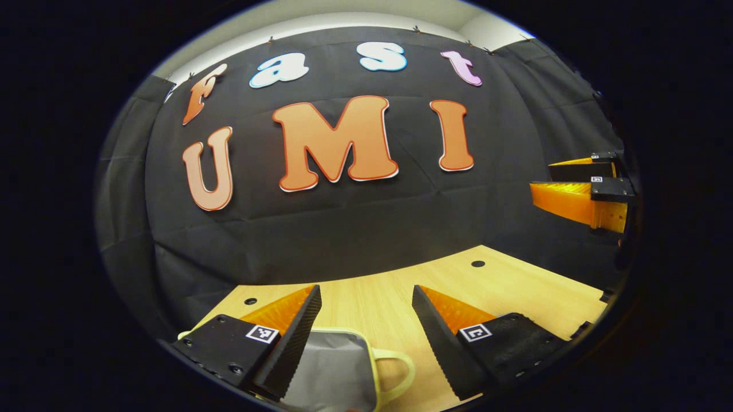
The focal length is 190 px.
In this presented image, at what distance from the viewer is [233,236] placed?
539 millimetres

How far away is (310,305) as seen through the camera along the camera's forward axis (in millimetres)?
107

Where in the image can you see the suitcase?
[335, 372]

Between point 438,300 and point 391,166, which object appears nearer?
point 438,300

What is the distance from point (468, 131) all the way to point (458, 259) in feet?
1.854

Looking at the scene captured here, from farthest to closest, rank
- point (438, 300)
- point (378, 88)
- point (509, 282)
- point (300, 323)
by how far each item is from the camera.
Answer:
point (378, 88), point (509, 282), point (438, 300), point (300, 323)

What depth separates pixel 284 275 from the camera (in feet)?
2.000

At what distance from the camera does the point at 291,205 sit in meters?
0.549

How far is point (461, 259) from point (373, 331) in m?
0.463

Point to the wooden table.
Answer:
(532, 286)

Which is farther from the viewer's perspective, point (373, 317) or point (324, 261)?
point (324, 261)

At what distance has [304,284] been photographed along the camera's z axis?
0.624m

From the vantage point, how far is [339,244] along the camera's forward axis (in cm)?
60.5

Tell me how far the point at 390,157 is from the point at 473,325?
1.797ft

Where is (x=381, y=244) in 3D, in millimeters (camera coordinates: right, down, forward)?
(54, 144, 619)

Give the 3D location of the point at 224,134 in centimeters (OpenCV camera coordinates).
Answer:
(-50.0, -29.6, 44.3)

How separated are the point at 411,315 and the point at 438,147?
590mm

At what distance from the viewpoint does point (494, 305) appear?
32.1cm

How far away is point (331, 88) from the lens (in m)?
0.476
